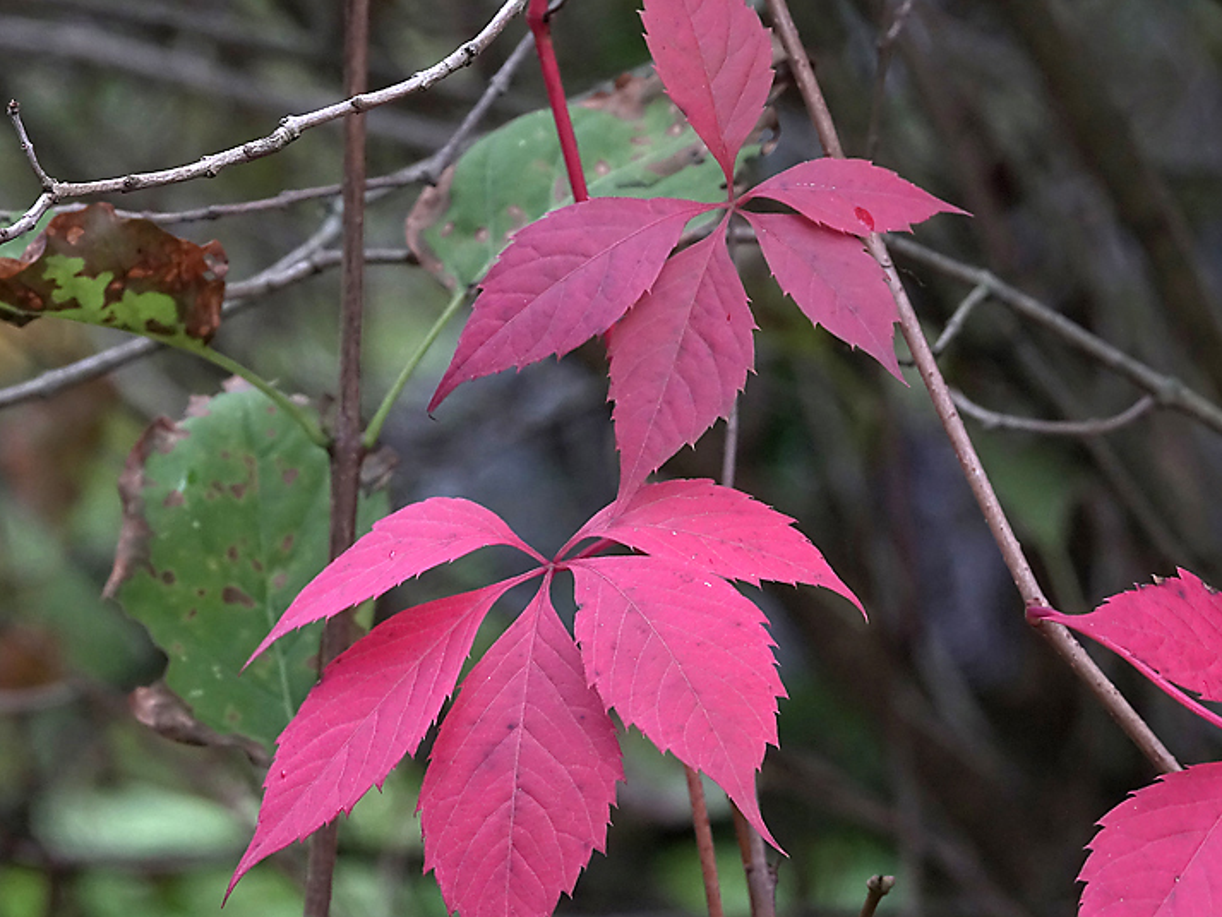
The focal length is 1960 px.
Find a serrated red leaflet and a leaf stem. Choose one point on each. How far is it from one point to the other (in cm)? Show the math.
Serrated red leaflet: pixel (518, 787), depth ≈ 37.9 cm
Leaf stem: pixel (412, 367), depth ≈ 46.6 cm
Offset across the image ≈ 9.4 cm
Depth offset = 46.6 - 37.9 = 8.7 cm
Distance = √(offset across the image² + depth offset²) = √(9.4² + 8.7²) = 12.8 cm
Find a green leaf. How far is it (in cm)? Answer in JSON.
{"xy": [223, 561], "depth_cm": 48.7}
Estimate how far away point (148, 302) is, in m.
0.437
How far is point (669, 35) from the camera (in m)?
0.410
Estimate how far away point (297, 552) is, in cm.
49.2
